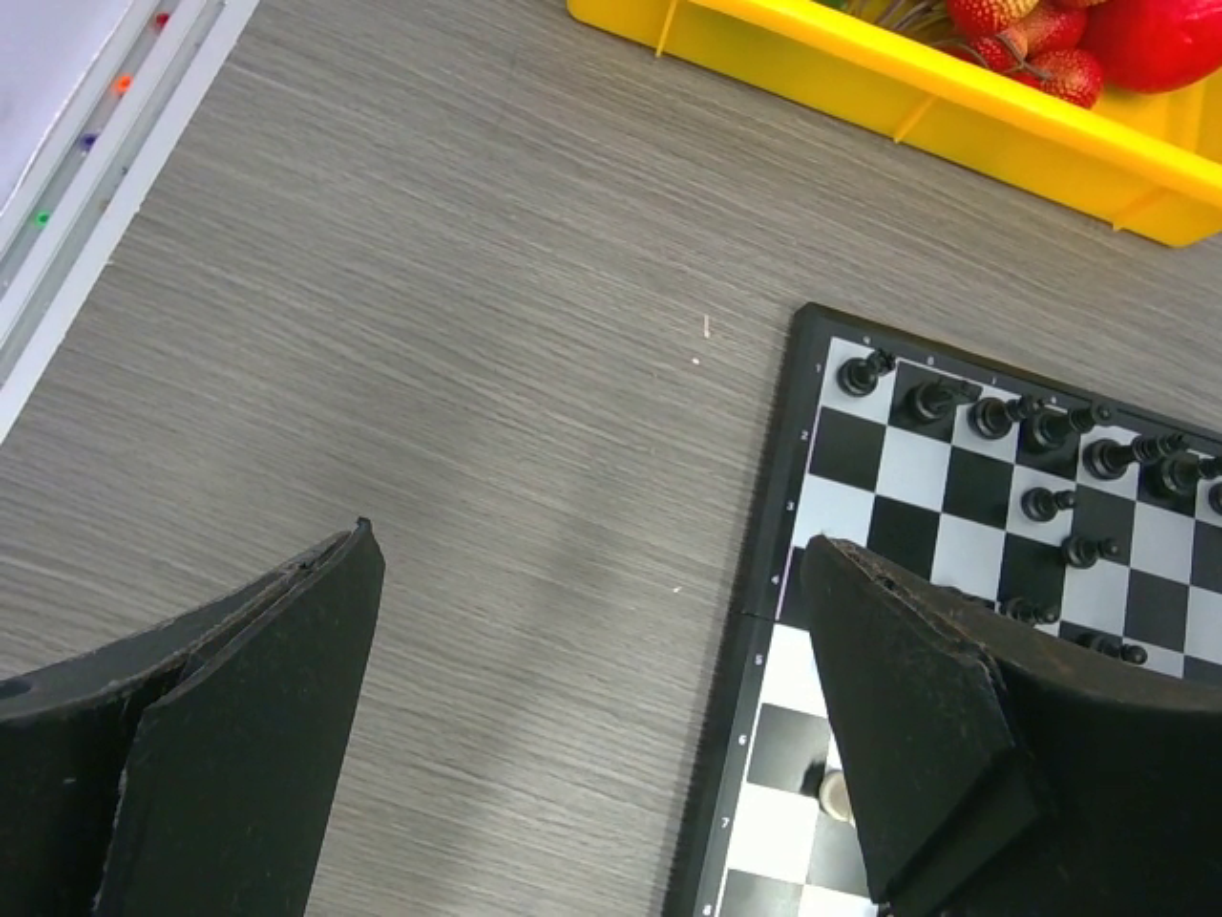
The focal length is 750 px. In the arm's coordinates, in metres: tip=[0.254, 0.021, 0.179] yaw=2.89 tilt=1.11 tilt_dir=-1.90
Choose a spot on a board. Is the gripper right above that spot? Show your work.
Board: pixel (927, 495)
Going straight down, the gripper lands at: (537, 597)
Error right in the picture ≈ 0.166 m
Error up in the picture ≈ 0.043 m
Picture right, in the arm's axes = (cos(yaw), sin(yaw)) = (cos(2.89), sin(2.89)) = (-0.969, 0.249)
Picture up, in the arm's axes = (-sin(yaw), cos(yaw)) = (-0.249, -0.969)
Move = error right × picture right + error up × picture up = 0.166 × (-0.969, 0.249) + 0.043 × (-0.249, -0.969) = (-0.172, 0.000) m
Goal = tip + move = (0.254, 0.021) + (-0.172, 0.000) = (0.082, 0.021) m
Distance to move = √((-0.172)² + 0.000²) = 0.172 m
Lined up (within 0.02 m)? 0.172 ≥ 0.02, so no
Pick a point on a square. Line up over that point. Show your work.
Square: pixel (846, 453)
Going straight down, the gripper lands at: (537, 597)
Error right in the picture ≈ 0.129 m
Error up in the picture ≈ 0.060 m
Picture right, in the arm's axes = (cos(yaw), sin(yaw)) = (cos(2.89), sin(2.89)) = (-0.969, 0.249)
Picture up, in the arm's axes = (-sin(yaw), cos(yaw)) = (-0.249, -0.969)
Move = error right × picture right + error up × picture up = 0.129 × (-0.969, 0.249) + 0.060 × (-0.249, -0.969) = (-0.140, -0.026) m
Goal = tip + move = (0.254, 0.021) + (-0.140, -0.026) = (0.114, -0.005) m
Distance to move = √((-0.140)² + (-0.026)²) = 0.142 m
Lined up to begin with (within 0.02 m)? 0.142 ≥ 0.02, so no
